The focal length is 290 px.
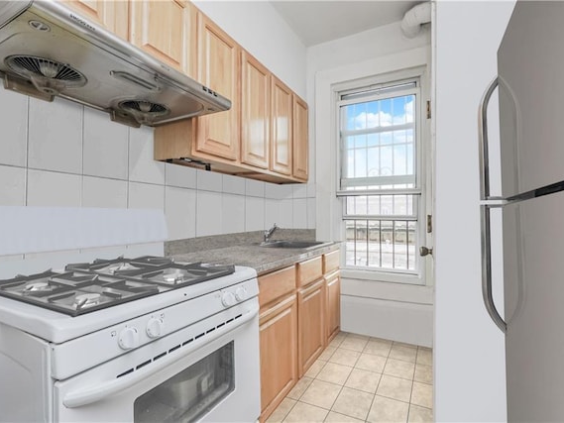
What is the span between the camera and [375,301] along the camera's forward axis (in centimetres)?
273

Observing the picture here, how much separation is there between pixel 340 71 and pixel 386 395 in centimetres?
268

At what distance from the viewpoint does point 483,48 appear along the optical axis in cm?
114

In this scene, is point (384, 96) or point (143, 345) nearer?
point (143, 345)

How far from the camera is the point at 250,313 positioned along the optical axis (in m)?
1.21

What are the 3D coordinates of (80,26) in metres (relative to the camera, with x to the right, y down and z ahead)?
(-0.56, -0.51, 0.80)

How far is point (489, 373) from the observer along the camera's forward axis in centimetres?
111

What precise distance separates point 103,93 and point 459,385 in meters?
1.83

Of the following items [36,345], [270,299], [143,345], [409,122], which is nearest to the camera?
[36,345]

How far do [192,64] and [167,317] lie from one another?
1232 millimetres

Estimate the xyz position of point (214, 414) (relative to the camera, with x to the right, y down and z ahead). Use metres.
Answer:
(-0.24, 0.72, 1.04)

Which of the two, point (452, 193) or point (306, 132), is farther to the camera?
point (306, 132)

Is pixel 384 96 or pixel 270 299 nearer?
pixel 270 299

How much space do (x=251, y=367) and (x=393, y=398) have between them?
3.54 feet

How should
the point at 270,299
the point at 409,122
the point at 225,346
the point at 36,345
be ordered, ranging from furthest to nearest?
the point at 409,122 > the point at 270,299 > the point at 225,346 > the point at 36,345

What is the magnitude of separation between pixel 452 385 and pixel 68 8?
1.78 metres

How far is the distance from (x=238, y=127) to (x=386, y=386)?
1912 millimetres

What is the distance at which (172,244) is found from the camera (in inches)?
65.6

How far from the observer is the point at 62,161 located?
1.19m

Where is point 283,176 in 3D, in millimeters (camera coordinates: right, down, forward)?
(14, -287, 2431)

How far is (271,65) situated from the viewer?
2422 mm

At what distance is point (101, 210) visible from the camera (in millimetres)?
1297

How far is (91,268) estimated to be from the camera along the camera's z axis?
1.15 meters
